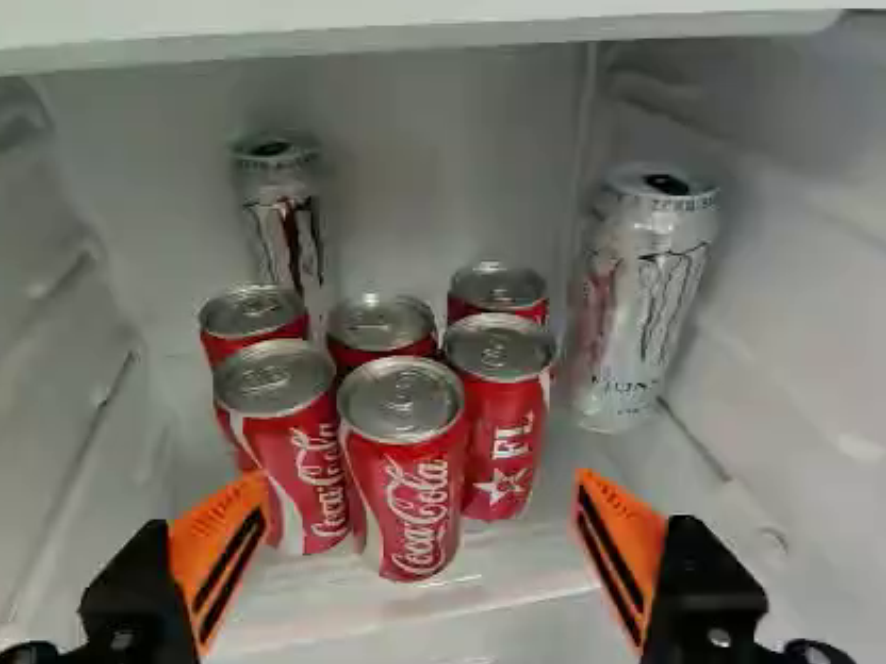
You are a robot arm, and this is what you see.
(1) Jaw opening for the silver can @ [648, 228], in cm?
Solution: Approximately 6.1 centimeters.
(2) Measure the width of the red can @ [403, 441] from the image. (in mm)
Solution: 46 millimeters or so.
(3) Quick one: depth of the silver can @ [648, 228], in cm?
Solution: Around 24.7 centimeters.
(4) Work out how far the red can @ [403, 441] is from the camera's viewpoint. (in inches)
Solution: The red can @ [403, 441] sits about 7.5 inches away.
